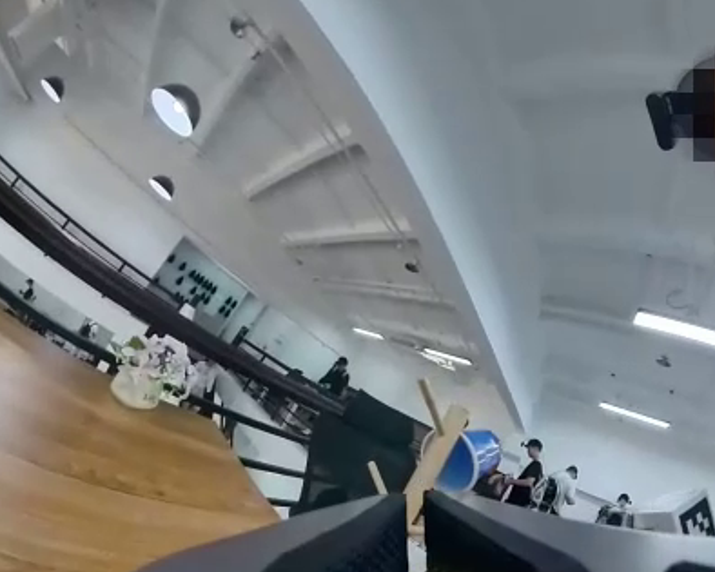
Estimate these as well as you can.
> Depth of the spot at pixel [663, 358] from the viewer?
About 1.66 meters
> Which of the two, the spot at pixel [570, 327] or the spot at pixel [445, 226], is further from the camera?
The spot at pixel [570, 327]
> For this image, determine the depth of the spot at pixel [588, 402].
About 3.69 meters
> What's the distance to the spot at pixel [594, 315] from the camera position?
About 2.73 meters
> Checking: how far is the spot at pixel [349, 251] from my camera right now?
About 5.46 meters
> what depth is the spot at pixel [325, 305] at
About 6.65 meters
